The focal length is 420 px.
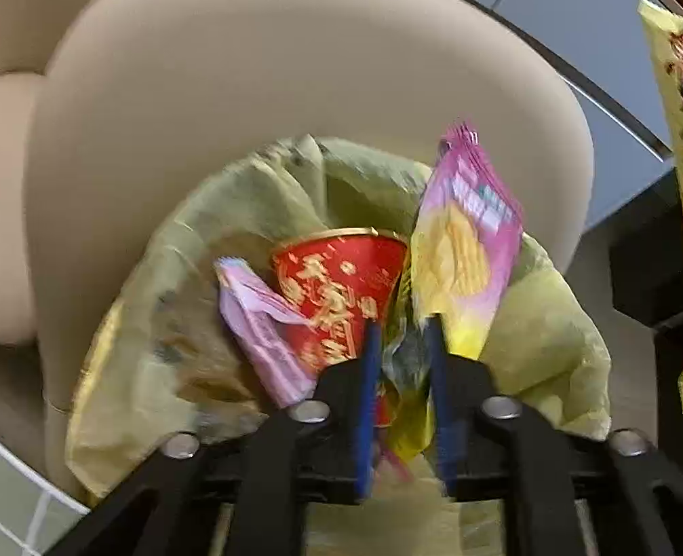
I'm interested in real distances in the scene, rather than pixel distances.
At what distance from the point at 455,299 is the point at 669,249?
1.699 metres

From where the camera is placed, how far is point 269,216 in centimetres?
20.5

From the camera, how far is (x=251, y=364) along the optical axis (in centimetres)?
16.9

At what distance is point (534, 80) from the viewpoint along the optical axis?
0.205m

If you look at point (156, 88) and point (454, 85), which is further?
point (454, 85)

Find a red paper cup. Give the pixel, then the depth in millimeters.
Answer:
[335, 286], 174 millimeters

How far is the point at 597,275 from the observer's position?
1.503 metres

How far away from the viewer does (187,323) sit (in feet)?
0.465

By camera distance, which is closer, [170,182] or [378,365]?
[378,365]

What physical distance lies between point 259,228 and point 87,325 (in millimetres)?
160

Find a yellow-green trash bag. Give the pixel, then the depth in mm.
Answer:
[552, 341], 206 mm

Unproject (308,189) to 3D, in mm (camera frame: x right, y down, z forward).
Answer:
(-18, -46, 216)

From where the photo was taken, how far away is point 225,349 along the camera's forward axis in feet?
0.524

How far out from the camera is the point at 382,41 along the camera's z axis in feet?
0.602

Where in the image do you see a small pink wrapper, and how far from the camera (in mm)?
[260,327], 176 mm

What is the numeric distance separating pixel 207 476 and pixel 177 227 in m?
0.109

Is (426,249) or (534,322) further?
(534,322)

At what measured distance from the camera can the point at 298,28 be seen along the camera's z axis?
0.171m

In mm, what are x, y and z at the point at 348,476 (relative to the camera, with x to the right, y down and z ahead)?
(0, 36, 69)

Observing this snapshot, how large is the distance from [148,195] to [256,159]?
0.202 feet
